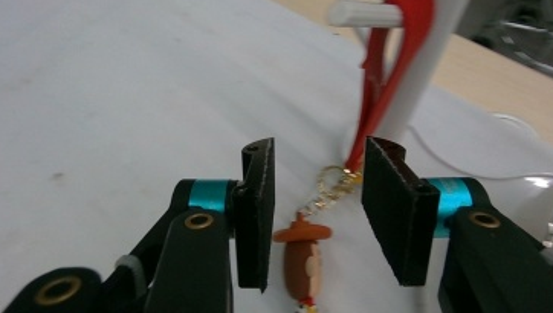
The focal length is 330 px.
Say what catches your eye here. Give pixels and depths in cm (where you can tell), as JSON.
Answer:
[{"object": "side peg", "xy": [362, 11], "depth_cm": 9.7}, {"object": "brown figure charm", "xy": [303, 264], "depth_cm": 19.3}, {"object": "red strap", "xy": [379, 63]}]

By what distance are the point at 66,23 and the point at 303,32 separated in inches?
9.52

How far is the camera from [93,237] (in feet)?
0.78

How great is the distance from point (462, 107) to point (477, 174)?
59 mm

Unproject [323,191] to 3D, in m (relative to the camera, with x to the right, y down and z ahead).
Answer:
(0.033, 0.025, 0.234)

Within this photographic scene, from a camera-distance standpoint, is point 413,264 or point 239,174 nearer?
point 413,264

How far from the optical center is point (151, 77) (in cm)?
29.6

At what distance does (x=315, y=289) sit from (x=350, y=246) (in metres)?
0.04

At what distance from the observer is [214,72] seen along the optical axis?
0.950ft

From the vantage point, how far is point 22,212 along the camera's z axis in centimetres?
25.2

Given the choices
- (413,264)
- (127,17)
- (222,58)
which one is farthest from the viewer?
(127,17)

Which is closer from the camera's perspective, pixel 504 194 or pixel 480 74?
pixel 504 194

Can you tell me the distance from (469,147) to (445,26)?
0.14 m

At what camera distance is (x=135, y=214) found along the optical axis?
0.793ft

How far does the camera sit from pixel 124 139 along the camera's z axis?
27.0 centimetres

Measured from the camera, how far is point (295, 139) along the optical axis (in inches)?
10.00

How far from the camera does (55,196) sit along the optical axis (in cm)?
25.5

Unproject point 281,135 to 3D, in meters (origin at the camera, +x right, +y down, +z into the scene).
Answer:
(0.004, -0.017, 0.256)
